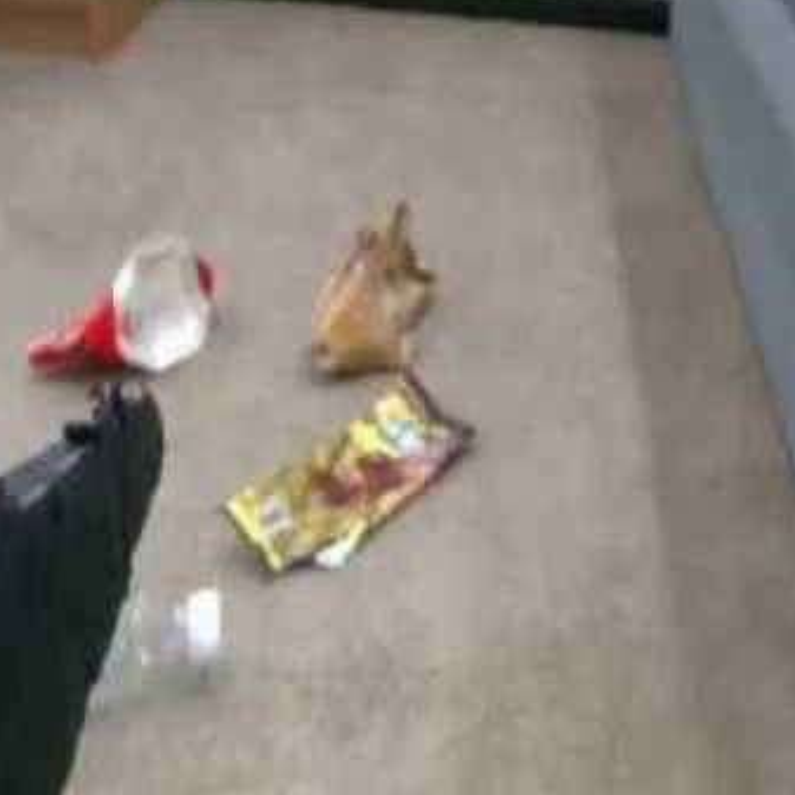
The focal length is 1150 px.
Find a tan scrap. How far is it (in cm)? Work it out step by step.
Position in the image: (371, 298)
Edge pixels: (348, 378), (409, 209)
Size in pixels = sqrt((409 - 348)**2 + (378 - 209)**2) = 180 px
Actual size ~ 16.1 cm
Depth = focal length * actual size / size in pixels = 1150 * 16.1 / 180 = 102.9 cm
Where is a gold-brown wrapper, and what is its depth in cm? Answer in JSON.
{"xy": [345, 477], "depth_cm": 85.2}
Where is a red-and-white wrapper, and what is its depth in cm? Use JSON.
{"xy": [123, 307], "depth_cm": 94.1}
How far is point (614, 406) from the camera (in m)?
0.99
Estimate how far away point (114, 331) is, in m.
0.94
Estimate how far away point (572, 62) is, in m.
1.73
